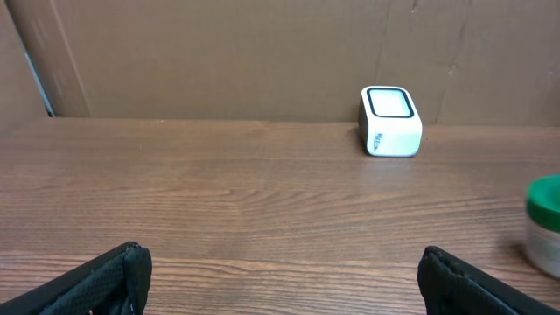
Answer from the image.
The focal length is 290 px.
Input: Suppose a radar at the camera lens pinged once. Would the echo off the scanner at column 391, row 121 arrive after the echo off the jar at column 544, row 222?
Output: yes
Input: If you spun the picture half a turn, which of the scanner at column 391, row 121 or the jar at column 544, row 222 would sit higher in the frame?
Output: the jar
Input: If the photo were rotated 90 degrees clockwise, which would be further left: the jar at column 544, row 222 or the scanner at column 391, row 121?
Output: the jar
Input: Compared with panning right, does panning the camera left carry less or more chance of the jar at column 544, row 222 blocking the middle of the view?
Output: less
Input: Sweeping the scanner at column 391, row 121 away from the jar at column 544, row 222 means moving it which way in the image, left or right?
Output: left
